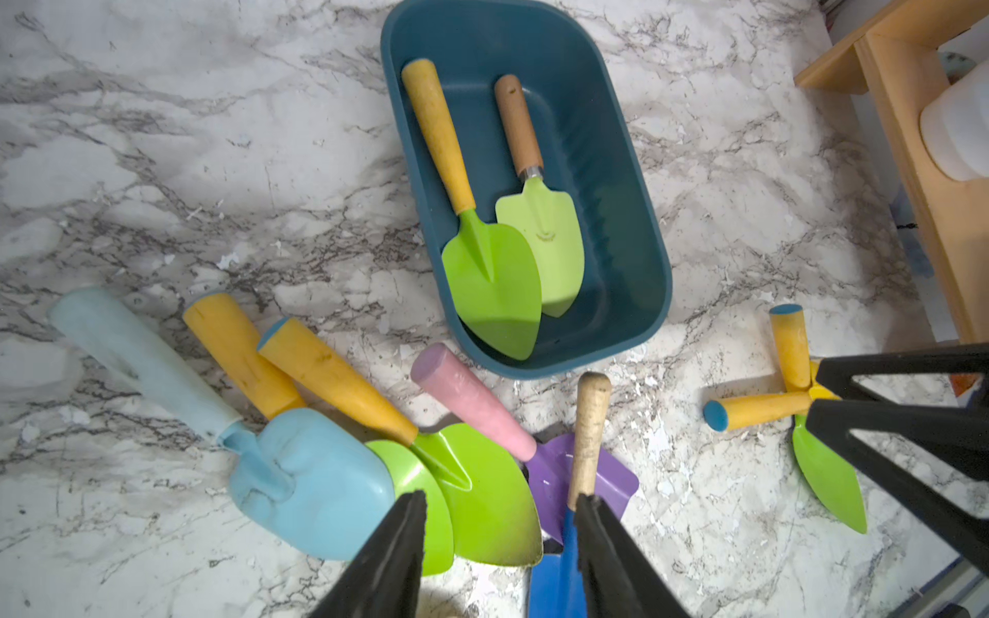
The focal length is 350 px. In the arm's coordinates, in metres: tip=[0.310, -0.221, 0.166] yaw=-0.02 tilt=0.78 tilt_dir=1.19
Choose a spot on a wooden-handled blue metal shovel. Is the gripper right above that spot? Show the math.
Wooden-handled blue metal shovel: pixel (558, 599)
Where the gripper would land: (425, 452)
Error right in the picture ≈ 0.096 m
Error up in the picture ≈ -0.093 m
Picture right, in the arm's axes = (cos(yaw), sin(yaw)) = (cos(-0.02), sin(-0.02)) = (1.000, -0.020)
Picture up, in the arm's axes = (-sin(yaw), cos(yaw)) = (0.020, 1.000)
Move = error right × picture right + error up × picture up = 0.096 × (1.000, -0.020) + (-0.093) × (0.020, 1.000) = (0.094, -0.095) m
New position = tip + move = (0.310, -0.221) + (0.094, -0.095) = (0.404, -0.316) m
Distance to move = √(0.094² + (-0.095)²) = 0.134 m
Lined up (within 0.02 m)? 0.134 ≥ 0.02, so no
